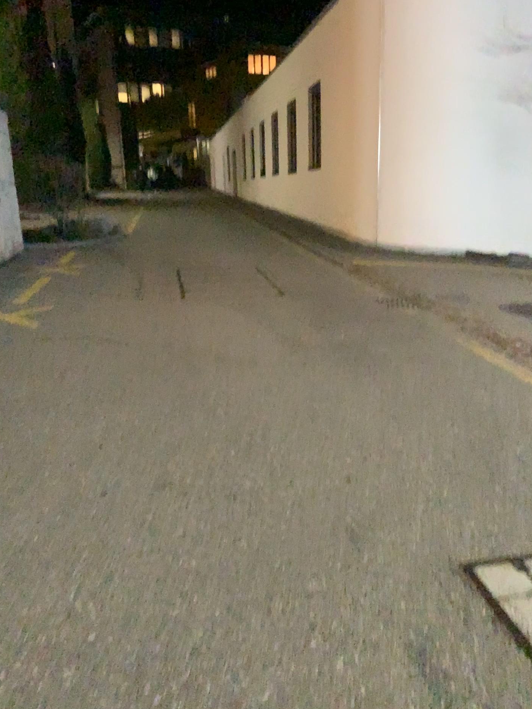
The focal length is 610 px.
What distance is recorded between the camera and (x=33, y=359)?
181 inches

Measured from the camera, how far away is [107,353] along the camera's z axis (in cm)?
472

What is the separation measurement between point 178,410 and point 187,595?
1.64 metres

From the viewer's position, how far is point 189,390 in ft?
12.8

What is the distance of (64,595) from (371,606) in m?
1.02

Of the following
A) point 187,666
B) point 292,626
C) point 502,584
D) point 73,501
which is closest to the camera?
point 187,666

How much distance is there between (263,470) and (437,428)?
3.51ft

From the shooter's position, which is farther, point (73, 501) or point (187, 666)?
point (73, 501)

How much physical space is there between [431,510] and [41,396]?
8.20 feet

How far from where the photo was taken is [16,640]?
1.85 meters

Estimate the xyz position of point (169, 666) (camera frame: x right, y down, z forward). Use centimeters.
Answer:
(-27, 89, 173)

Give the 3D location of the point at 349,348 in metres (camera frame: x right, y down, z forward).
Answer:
(0.66, -0.05, 4.84)

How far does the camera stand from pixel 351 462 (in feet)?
9.69

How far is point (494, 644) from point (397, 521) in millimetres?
673

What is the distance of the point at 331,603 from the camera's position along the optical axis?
6.52ft

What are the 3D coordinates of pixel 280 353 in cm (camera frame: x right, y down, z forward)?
(11, 0, 472)

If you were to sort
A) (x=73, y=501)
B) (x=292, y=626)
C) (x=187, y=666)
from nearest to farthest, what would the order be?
(x=187, y=666), (x=292, y=626), (x=73, y=501)

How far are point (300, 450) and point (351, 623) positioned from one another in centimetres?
123

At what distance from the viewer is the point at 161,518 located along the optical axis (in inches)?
97.5

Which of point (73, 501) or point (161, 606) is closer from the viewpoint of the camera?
point (161, 606)

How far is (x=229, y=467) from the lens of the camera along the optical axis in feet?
9.50

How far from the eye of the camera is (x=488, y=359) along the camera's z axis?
4.54 metres
